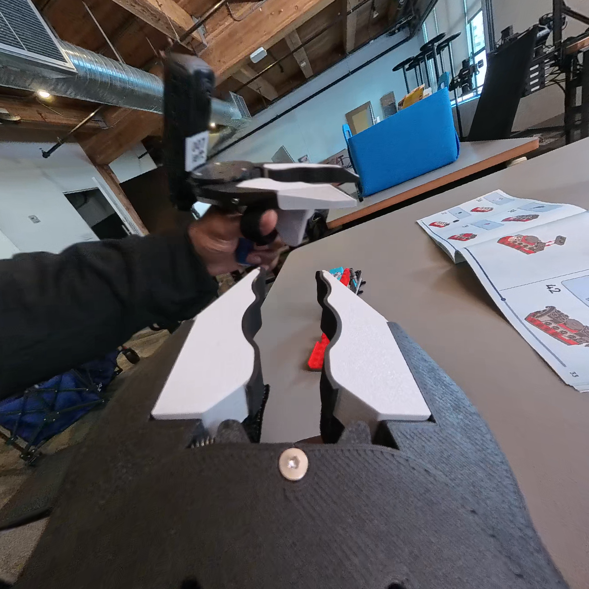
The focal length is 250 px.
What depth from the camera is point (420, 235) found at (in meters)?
0.399

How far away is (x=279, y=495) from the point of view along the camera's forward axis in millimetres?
46

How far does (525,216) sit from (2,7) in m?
3.117

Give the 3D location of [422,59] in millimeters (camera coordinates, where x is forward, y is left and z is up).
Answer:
(4643, -2412, 4418)

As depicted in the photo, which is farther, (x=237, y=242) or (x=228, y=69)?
(x=228, y=69)

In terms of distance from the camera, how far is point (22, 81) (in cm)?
200.8

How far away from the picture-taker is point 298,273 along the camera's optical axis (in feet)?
1.627

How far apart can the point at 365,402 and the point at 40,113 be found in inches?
228.97

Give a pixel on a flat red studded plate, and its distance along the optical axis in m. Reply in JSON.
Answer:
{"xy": [317, 353], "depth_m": 0.249}

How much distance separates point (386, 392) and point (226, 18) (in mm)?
5398

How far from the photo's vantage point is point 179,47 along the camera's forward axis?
3.533 metres

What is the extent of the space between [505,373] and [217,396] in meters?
0.190

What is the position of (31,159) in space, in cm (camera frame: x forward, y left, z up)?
(401.6, 427.5, 219.1)

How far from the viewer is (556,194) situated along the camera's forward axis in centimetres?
32.9

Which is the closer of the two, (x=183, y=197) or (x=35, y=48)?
(x=183, y=197)

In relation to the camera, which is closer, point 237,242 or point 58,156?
point 237,242

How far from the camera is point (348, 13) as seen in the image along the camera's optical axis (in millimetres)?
4378

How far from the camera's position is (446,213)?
42.5cm
